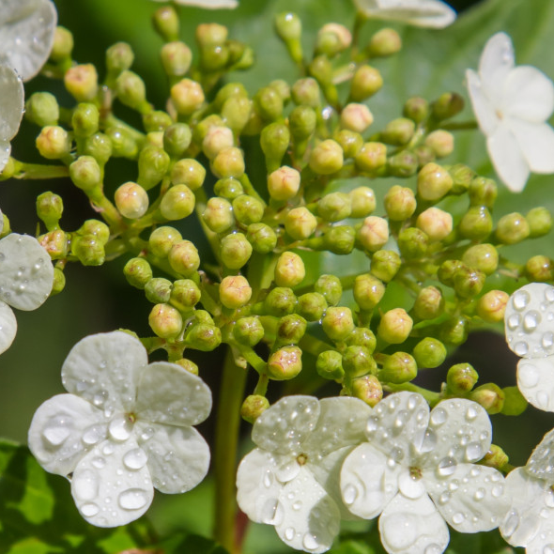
Operator: Set the gripper width for the white sterile floret at <121, 428>: how wide is it?
Options: 0.005 m | 0.003 m | 0.010 m | 0.020 m
Robot: 0.020 m
Operator: Work out how far the white petal at <105, 370> is from the camera's viewpoint.
Options: 0.271 m | 0.572 m | 0.128 m | 1.209 m
Robot: 0.128 m
